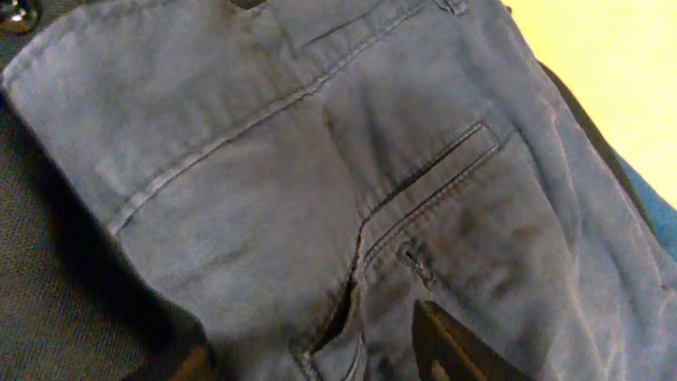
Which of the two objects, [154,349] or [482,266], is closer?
[154,349]

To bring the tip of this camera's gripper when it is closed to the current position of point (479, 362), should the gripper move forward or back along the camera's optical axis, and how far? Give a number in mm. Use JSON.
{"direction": "back", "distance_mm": 35}

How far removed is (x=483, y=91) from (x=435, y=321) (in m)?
0.112

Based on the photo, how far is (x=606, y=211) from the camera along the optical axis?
16.4 cm

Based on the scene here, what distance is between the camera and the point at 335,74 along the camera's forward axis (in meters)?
0.133

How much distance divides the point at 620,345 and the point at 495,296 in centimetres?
9.2

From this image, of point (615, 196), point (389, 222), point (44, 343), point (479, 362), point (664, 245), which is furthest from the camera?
point (664, 245)

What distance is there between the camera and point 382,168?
132mm

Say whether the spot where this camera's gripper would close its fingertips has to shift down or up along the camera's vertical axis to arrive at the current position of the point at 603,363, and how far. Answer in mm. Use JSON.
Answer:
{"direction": "down", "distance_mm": 44}

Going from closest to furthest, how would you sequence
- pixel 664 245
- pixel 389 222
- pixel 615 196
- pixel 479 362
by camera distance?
1. pixel 479 362
2. pixel 389 222
3. pixel 615 196
4. pixel 664 245

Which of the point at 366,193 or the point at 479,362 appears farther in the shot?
the point at 366,193

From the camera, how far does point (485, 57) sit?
0.152 meters

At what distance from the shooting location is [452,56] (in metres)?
0.150

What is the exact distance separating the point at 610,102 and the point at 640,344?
137 mm

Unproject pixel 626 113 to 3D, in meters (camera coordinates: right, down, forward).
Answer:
(0.178, -0.046, 0.208)

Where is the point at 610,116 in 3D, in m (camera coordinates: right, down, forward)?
(0.170, -0.045, 0.209)

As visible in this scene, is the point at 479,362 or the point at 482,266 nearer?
the point at 479,362

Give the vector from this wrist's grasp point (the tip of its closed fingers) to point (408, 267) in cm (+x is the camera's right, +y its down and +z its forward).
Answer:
(2.6, -0.7, 2.8)

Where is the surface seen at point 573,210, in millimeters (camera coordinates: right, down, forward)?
(109, 9, 156)

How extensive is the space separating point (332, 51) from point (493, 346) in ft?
0.408

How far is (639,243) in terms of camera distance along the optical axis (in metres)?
0.167

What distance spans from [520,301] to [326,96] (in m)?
0.107

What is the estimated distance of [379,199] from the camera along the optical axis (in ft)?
0.423

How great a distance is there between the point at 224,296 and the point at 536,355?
0.367 ft

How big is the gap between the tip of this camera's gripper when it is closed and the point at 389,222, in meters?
0.045

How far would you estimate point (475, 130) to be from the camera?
0.148 metres

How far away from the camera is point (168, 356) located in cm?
6.1
